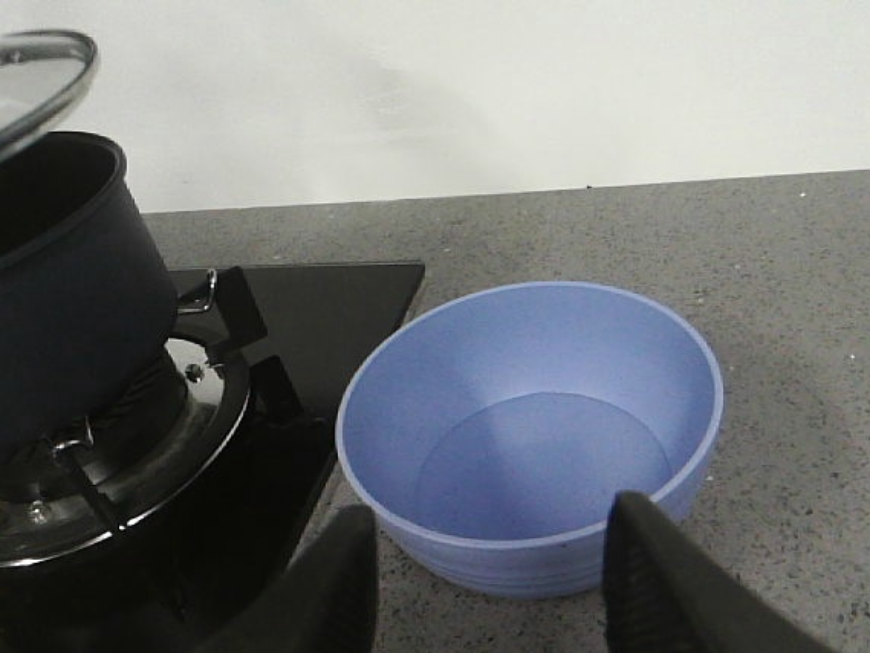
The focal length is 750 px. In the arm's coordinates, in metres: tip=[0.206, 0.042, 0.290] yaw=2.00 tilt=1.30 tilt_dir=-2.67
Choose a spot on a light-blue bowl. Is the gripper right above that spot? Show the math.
Light-blue bowl: at (534, 430)
Going straight down, the gripper lands: below the picture
Error right in the picture ≈ -0.005 m
Error up in the picture ≈ 0.190 m
Picture right, in the arm's axes = (cos(yaw), sin(yaw)) = (cos(2.00), sin(2.00)) = (-0.416, 0.909)
Picture up, in the arm's axes = (-sin(yaw), cos(yaw)) = (-0.909, -0.416)
Move = error right · picture right + error up · picture up = -0.005 · (-0.416, 0.909) + 0.190 · (-0.909, -0.416) = (-0.171, -0.084) m
Goal = tip + move = (0.206, 0.042) + (-0.171, -0.084) = (0.035, -0.042) m
Distance to move = √((-0.171)² + (-0.084)²) = 0.191 m
Lined up (within 0.02 m)? 0.191 ≥ 0.02, so no
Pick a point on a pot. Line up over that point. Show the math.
Pot: at (60, 292)
Going straight down, the gripper lands: below the picture
Error right in the picture ≈ -0.181 m
Error up in the picture ≈ 0.188 m
Picture right, in the arm's axes = (cos(yaw), sin(yaw)) = (cos(2.00), sin(2.00)) = (-0.416, 0.909)
Picture up, in the arm's axes = (-sin(yaw), cos(yaw)) = (-0.909, -0.416)
Move = error right · picture right + error up · picture up = -0.181 · (-0.416, 0.909) + 0.188 · (-0.909, -0.416) = (-0.096, -0.243) m
Goal = tip + move = (0.206, 0.042) + (-0.096, -0.243) = (0.110, -0.201) m
Distance to move = √((-0.096)² + (-0.243)²) = 0.261 m
Lined up to begin with (within 0.02 m)? 0.261 ≥ 0.02, so no
